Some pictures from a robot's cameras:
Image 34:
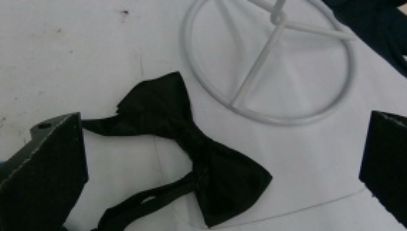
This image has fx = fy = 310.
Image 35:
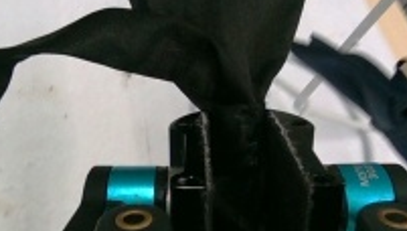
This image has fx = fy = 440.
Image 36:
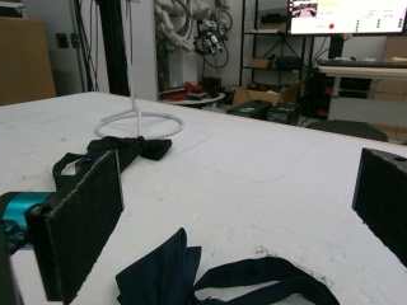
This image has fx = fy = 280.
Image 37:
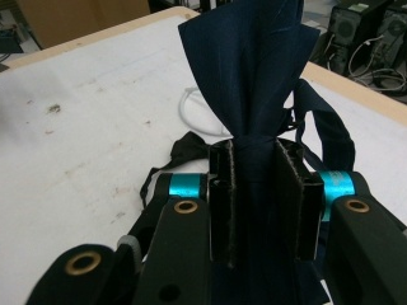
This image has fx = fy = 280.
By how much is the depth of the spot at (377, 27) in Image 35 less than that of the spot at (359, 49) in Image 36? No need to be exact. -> 1924 mm
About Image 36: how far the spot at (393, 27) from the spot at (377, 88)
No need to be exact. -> about 588 mm
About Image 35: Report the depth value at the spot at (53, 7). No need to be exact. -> about 295 mm
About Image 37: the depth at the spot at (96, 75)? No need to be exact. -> about 497 mm
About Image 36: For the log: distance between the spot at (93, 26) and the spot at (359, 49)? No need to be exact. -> about 2123 mm
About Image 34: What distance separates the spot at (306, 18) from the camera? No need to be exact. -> about 258 mm
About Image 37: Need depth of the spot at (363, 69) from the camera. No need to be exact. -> about 1550 mm
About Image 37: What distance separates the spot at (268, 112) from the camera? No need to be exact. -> about 112 mm
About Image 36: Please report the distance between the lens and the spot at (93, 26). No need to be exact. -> about 1427 mm
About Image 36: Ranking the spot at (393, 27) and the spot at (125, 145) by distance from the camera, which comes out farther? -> the spot at (393, 27)
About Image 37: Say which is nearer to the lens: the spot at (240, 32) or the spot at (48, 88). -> the spot at (240, 32)
